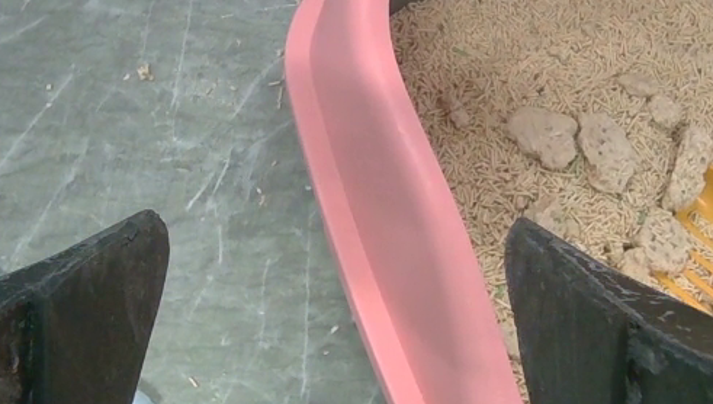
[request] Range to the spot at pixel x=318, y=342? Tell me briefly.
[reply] Roughly 33 cm.
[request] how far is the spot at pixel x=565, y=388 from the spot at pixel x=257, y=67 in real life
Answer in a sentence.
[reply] The distance is about 28 cm.
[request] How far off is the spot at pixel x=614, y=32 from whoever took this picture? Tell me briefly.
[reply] Somewhere near 35 cm.
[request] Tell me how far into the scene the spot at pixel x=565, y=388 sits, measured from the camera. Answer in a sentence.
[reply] It's 11 cm away.
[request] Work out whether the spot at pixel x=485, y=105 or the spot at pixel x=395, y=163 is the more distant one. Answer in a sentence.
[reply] That's the spot at pixel x=485, y=105.
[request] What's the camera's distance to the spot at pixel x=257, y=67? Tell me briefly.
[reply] 35 cm or so.
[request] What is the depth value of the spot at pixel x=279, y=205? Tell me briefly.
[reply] 34 cm.
